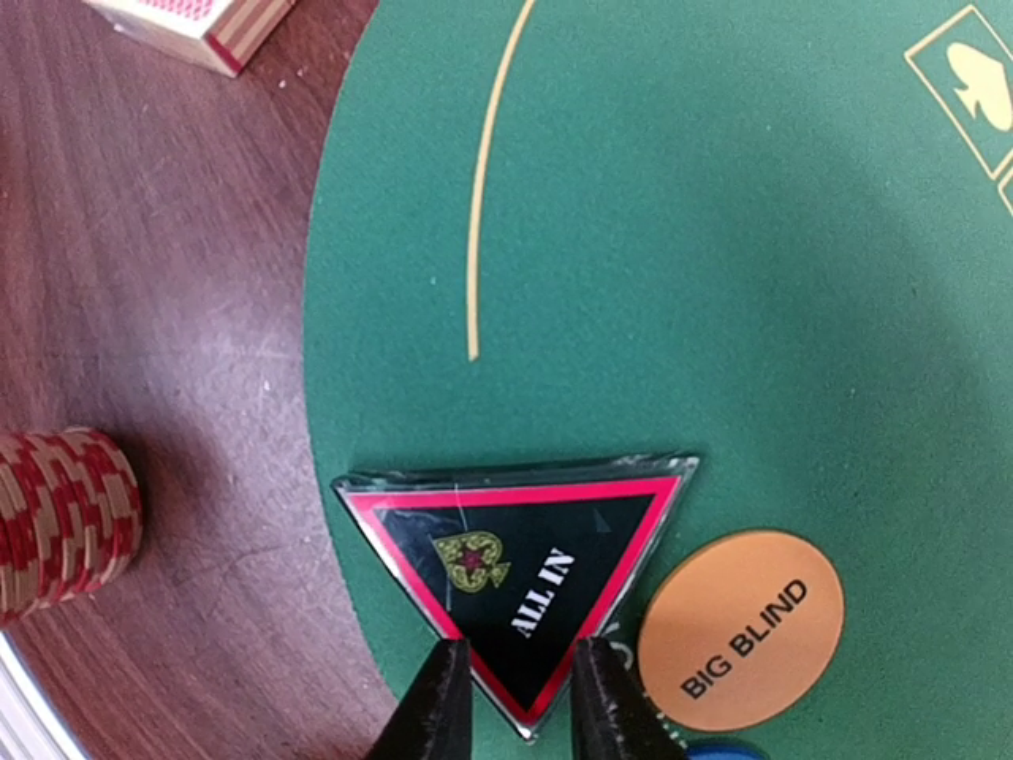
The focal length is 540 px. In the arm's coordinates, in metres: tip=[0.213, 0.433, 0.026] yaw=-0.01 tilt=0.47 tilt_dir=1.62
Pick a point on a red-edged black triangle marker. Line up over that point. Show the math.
Red-edged black triangle marker: at (518, 561)
Going straight down, the gripper lands at: (523, 652)
Gap right in the image ≈ 0.000 m
Gap up in the image ≈ 0.021 m
Image right, in the arm's axes = (cos(yaw), sin(yaw)) = (cos(-0.01), sin(-0.01)) = (1.000, -0.010)
Image up, in the arm's axes = (-sin(yaw), cos(yaw)) = (0.010, 1.000)
Move = gap right · image right + gap up · image up = 0.000 · (1.000, -0.010) + 0.021 · (0.010, 1.000) = (0.000, 0.021) m
Goal = tip + move = (0.213, 0.433) + (0.000, 0.021) = (0.213, 0.454) m
Distance to move = √(0.000² + 0.021²) = 0.021 m
Already lined up (within 0.02 m)? 0.021 ≥ 0.02, so no
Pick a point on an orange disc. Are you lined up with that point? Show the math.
Orange disc: at (739, 634)
Going straight down, the gripper lands at: (523, 652)
Gap right in the image ≈ 0.047 m
Gap up in the image ≈ -0.002 m
Image right, in the arm's axes = (cos(yaw), sin(yaw)) = (cos(-0.01), sin(-0.01)) = (1.000, -0.010)
Image up, in the arm's axes = (-sin(yaw), cos(yaw)) = (0.010, 1.000)
Move = gap right · image right + gap up · image up = 0.047 · (1.000, -0.010) + (-0.002) · (0.010, 1.000) = (0.047, -0.002) m
Goal = tip + move = (0.213, 0.433) + (0.047, -0.002) = (0.260, 0.431) m
Distance to move = √(0.047² + (-0.002)²) = 0.047 m
Lined up (within 0.02 m)? 0.047 ≥ 0.02, so no
